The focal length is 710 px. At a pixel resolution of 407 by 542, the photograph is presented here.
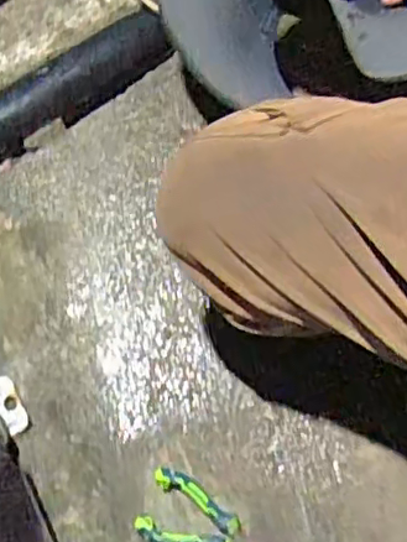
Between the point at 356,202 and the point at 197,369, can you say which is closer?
the point at 356,202

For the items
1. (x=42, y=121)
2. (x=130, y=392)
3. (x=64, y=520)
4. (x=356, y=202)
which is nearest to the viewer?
(x=356, y=202)

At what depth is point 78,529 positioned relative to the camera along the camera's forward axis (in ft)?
2.33

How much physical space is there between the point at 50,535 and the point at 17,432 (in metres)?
0.10

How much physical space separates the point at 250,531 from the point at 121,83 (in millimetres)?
576

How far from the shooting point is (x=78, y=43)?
0.96 m

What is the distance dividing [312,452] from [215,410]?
10.9 cm

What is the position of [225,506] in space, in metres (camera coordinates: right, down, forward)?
(0.021, 0.234, 0.750)

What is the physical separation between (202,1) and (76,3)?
288 millimetres

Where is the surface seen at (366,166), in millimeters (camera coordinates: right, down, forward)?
(118, -77, 514)

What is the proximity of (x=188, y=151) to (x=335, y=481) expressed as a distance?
395mm

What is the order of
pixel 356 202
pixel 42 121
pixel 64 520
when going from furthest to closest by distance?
pixel 42 121 → pixel 64 520 → pixel 356 202

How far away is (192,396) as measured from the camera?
0.79m

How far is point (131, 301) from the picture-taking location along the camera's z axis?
821mm

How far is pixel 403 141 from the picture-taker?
1.708 feet

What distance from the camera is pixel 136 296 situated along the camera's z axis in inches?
32.39

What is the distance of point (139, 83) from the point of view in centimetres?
92.3

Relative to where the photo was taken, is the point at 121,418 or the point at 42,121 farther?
the point at 42,121

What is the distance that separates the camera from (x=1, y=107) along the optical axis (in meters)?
0.92

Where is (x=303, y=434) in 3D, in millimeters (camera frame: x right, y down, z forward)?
(105, 171, 785)

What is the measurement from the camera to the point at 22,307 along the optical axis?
79.7cm

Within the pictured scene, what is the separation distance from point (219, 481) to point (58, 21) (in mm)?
642

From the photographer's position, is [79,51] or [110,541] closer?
[110,541]
